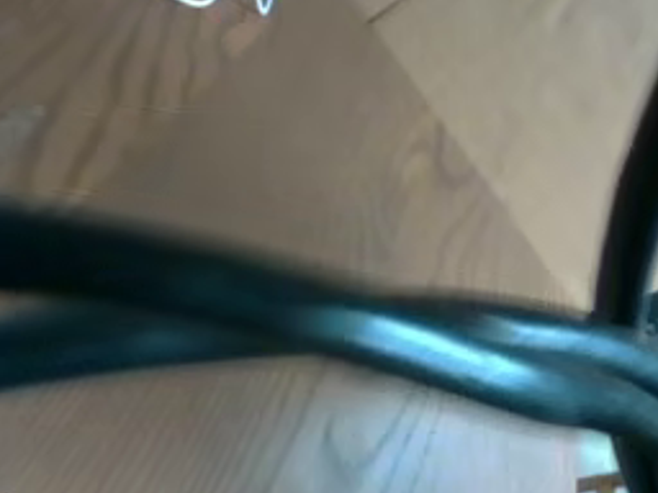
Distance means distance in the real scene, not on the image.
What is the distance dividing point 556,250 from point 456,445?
1.281 ft

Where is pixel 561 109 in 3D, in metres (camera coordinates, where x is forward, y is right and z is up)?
(0.831, 0.233, 0.138)

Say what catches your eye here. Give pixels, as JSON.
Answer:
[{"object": "thin black flexible cables", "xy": [37, 252]}]

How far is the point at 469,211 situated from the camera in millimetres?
807

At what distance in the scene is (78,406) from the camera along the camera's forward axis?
1.131ft

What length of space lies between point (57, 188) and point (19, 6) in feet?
0.35

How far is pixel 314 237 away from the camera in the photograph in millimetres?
557

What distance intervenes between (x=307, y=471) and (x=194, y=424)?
7.9 centimetres

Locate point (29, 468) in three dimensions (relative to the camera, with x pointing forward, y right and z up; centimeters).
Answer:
(31.5, -11.2, -8.3)

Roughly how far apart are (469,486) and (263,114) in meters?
0.29

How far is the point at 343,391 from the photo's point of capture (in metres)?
0.50

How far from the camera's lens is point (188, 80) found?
52.2cm

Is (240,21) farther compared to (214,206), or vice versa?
(240,21)

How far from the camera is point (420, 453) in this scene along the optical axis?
0.54 meters

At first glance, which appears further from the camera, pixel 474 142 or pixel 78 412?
pixel 474 142

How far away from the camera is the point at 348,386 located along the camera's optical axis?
0.51 meters

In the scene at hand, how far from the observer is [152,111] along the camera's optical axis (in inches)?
18.83

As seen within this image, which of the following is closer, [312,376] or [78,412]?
[78,412]
